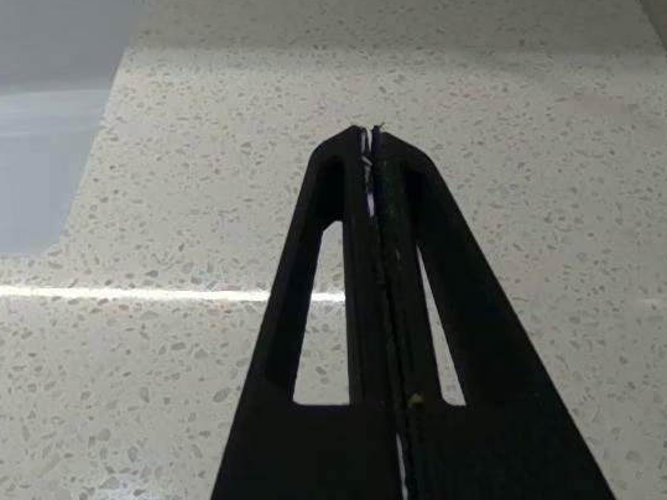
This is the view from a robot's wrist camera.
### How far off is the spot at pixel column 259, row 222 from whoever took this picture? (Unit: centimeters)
Roughly 33.6 centimeters

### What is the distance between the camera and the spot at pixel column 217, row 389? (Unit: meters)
Roughly 0.277 meters

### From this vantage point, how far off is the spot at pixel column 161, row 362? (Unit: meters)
Roughly 0.285 meters

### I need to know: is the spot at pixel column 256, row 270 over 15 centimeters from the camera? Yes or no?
Yes

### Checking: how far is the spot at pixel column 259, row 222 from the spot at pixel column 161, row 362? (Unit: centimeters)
Roughly 7.8 centimeters

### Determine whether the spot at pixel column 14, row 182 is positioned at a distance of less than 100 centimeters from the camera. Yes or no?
Yes

